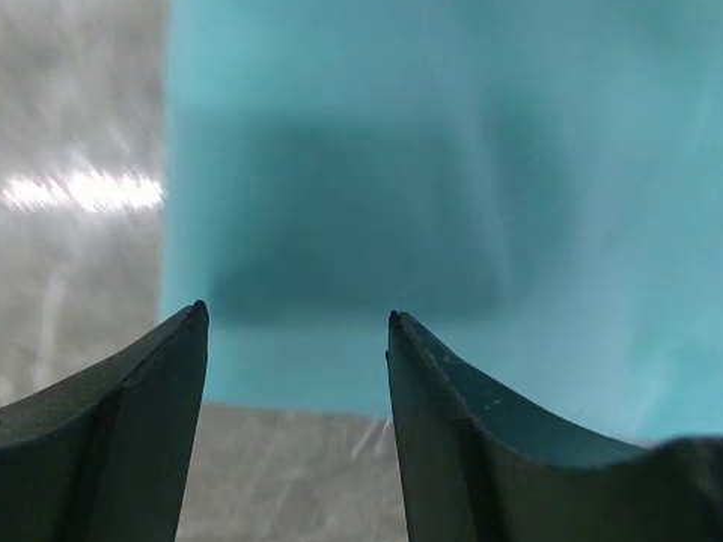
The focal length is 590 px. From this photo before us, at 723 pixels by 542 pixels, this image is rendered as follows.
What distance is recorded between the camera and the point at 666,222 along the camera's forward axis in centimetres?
19.6

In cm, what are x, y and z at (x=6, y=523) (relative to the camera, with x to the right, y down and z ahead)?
(-3.5, 2.5, 5.6)

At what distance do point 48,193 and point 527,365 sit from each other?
17.4 cm

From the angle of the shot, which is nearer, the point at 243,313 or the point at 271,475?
the point at 243,313

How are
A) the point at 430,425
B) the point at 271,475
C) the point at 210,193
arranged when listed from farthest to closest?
the point at 271,475 > the point at 210,193 > the point at 430,425

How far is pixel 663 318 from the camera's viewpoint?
21.3 cm

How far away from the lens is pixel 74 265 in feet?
0.626

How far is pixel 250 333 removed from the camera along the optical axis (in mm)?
211

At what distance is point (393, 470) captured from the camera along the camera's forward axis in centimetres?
25.9

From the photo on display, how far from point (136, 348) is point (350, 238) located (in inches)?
3.81

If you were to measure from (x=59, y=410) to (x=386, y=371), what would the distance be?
15.6cm

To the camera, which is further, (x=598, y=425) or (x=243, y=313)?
(x=598, y=425)

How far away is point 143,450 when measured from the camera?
0.095 meters

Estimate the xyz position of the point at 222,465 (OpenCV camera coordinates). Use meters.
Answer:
(-0.058, 0.081, 0.243)

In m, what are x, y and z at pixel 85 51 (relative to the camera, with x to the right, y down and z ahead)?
(-0.079, -0.063, 0.161)

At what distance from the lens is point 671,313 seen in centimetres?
21.3

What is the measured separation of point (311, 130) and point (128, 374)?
10.3 centimetres

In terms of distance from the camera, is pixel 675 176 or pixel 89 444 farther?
pixel 675 176

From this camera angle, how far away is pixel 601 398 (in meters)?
0.230

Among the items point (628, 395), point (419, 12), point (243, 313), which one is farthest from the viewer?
point (628, 395)

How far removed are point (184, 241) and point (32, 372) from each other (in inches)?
3.11

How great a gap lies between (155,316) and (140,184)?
5.0cm

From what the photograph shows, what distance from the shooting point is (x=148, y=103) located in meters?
0.170
